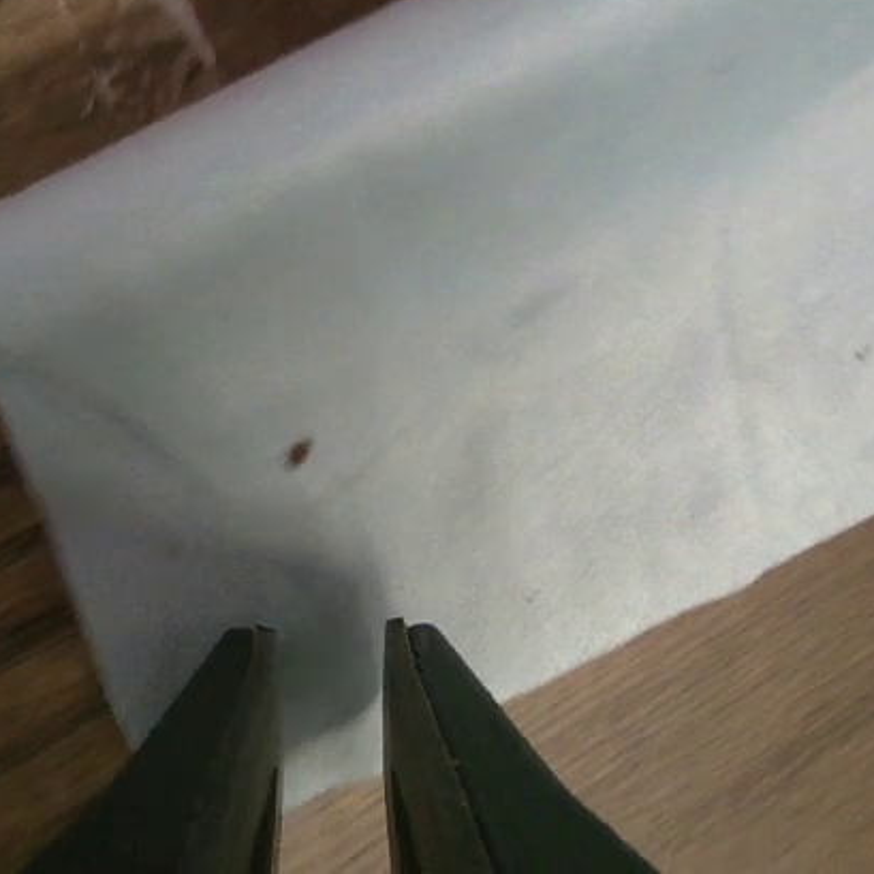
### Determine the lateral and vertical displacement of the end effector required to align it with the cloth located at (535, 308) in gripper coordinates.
1.0 inches to the right / 1.4 inches up

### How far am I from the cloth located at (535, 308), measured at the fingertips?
approx. 1.9 inches

